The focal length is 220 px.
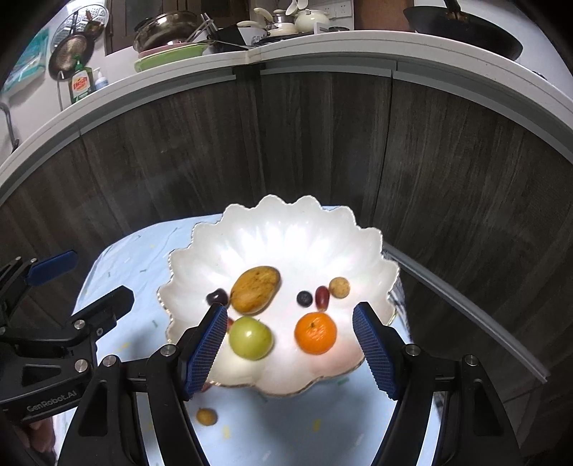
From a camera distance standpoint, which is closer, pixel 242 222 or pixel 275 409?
pixel 275 409

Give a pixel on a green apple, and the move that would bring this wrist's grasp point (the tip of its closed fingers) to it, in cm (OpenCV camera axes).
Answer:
[250,338], offset (-4.1, 5.5, 7.7)

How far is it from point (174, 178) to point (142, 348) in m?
0.405

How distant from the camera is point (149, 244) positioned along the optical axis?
38.4cm

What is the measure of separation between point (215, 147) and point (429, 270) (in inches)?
22.45

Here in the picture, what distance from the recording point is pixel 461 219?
26.1cm

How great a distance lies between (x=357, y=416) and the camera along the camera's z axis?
173 mm

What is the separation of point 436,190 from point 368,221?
0.549 ft

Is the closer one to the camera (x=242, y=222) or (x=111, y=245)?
(x=242, y=222)

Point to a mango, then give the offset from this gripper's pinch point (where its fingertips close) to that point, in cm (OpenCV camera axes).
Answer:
(255, 289), offset (-4.1, 1.5, 12.7)

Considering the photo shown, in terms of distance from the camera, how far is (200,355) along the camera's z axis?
76 millimetres

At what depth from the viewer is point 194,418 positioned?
175 millimetres

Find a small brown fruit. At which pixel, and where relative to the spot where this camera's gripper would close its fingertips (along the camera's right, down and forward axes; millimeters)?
(206,417), offset (-88, 141, 37)

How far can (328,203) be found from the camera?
49.8 centimetres

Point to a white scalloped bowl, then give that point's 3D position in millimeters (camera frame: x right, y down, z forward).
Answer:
[287, 222], at (-4, -38, 348)

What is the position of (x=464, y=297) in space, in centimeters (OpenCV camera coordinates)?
(32.7, 9.5, 30.9)

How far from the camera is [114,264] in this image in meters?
0.345

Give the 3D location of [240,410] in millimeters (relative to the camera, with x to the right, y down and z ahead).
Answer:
(-54, 179, 188)

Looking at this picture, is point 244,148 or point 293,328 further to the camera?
point 244,148

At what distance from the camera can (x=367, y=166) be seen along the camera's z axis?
361 millimetres

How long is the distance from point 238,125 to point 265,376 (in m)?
0.567

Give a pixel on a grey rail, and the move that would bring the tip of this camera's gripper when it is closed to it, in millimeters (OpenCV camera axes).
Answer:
(466,308), offset (337, 83, 181)
